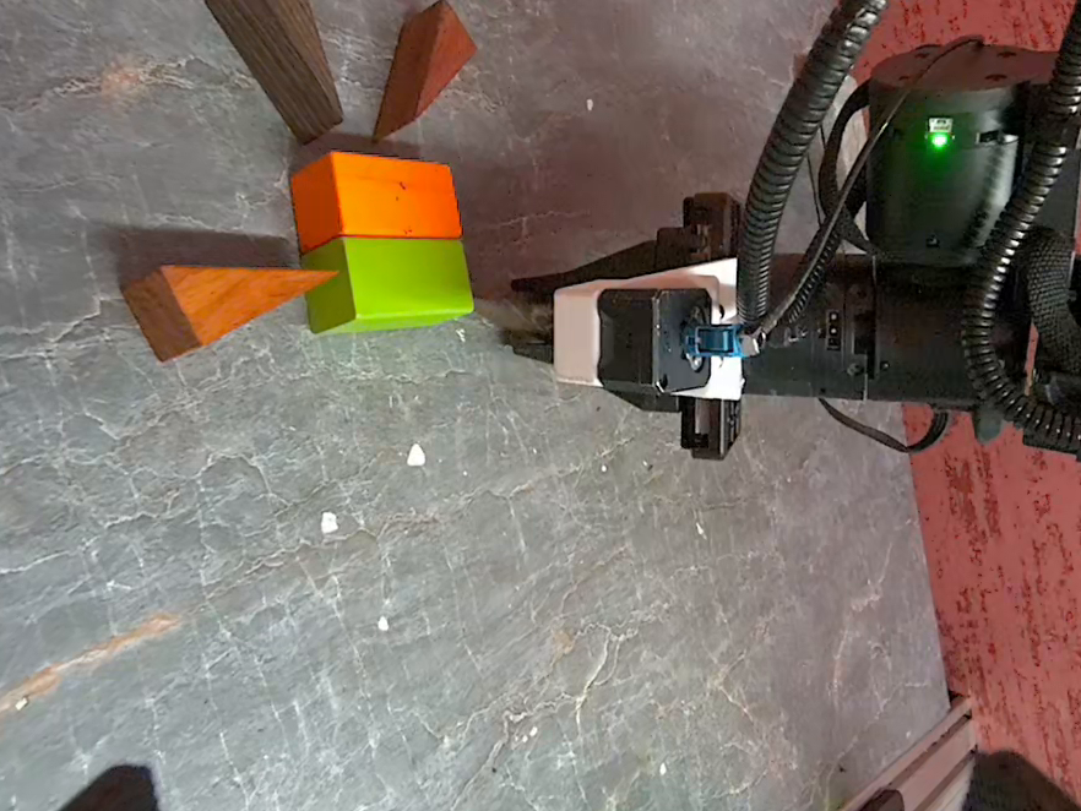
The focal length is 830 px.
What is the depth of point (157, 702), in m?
0.25
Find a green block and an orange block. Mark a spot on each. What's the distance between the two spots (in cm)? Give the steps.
Green block: pixel (405, 284), depth: about 32.1 cm
Orange block: pixel (356, 192), depth: about 31.2 cm
Gap in the image plane: about 3.6 cm
Depth gap = 32.1 - 31.2 = 0.9 cm
Total distance = sqrt(gap in the image plane^2 + depth gap^2) = sqrt(3.6^2 + 0.9^2) = 3.7 cm
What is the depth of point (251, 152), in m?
0.31
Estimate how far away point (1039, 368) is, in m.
0.29
